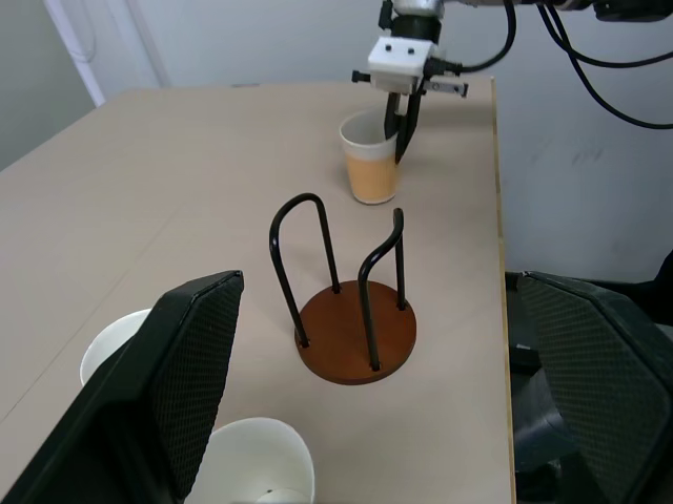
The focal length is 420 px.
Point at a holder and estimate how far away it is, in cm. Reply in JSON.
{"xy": [351, 331], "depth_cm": 35.1}
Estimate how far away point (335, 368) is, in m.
0.327
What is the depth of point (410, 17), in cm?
38.6
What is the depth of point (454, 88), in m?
0.413
